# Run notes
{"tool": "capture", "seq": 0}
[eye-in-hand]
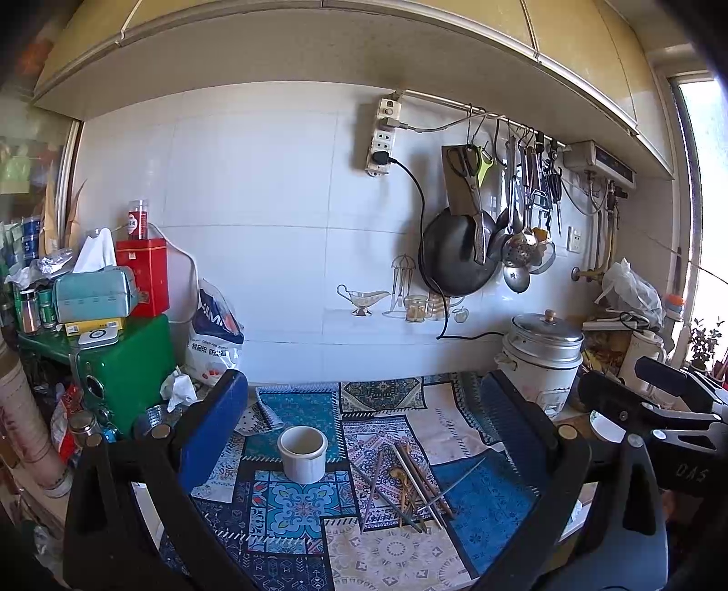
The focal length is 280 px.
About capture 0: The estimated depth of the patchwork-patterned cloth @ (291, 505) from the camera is 38.7 centimeters.
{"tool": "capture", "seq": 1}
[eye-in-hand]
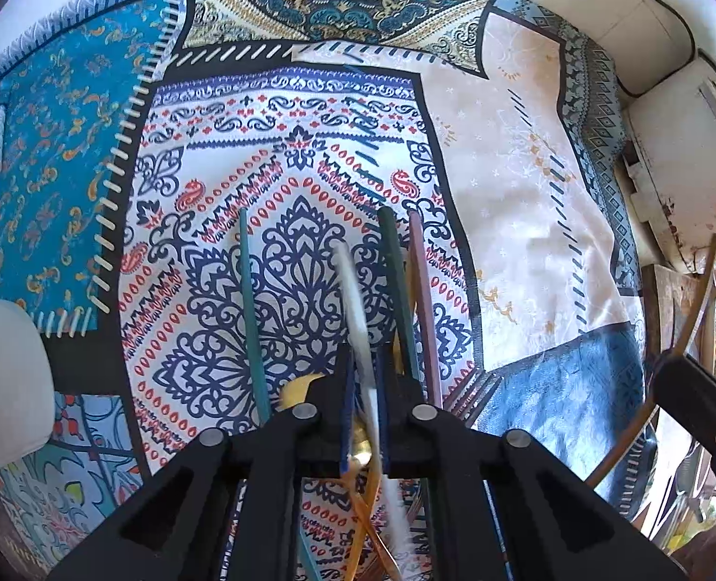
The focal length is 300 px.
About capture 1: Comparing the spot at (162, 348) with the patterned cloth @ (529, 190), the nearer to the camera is the spot at (162, 348).
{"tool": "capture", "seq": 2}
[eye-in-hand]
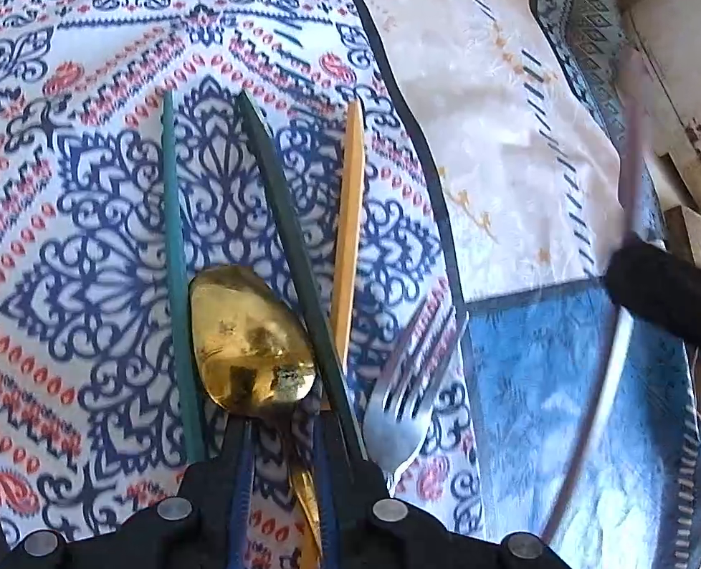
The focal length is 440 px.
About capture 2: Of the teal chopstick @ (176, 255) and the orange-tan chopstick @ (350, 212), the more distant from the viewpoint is the orange-tan chopstick.
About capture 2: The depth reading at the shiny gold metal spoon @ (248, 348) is 11.7 centimeters.
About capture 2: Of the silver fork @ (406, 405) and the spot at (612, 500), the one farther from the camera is the spot at (612, 500).
